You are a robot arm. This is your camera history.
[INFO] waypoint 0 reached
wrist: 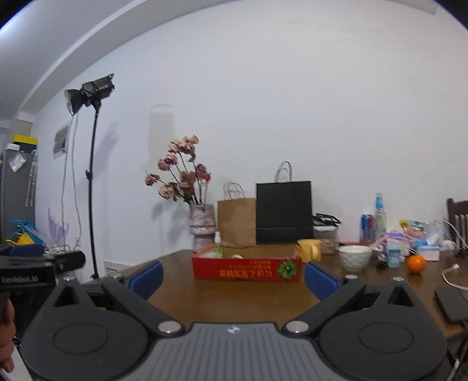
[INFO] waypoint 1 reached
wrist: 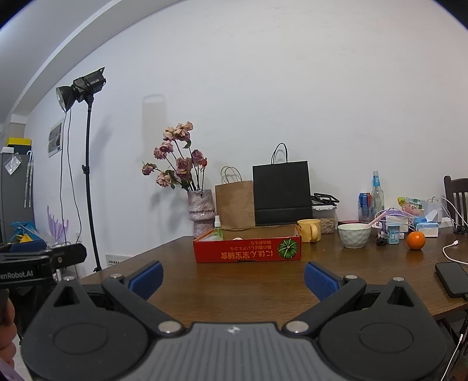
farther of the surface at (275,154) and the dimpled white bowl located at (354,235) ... surface at (275,154)
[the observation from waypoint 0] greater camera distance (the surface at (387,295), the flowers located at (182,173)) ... flowers located at (182,173)
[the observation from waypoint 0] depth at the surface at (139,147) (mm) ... 1316
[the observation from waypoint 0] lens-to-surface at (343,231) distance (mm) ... 963
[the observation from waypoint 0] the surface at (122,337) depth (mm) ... 46
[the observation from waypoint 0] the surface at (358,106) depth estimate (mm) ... 910
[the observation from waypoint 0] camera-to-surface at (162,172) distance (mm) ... 1252
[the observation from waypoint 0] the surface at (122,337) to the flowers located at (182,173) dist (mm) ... 977
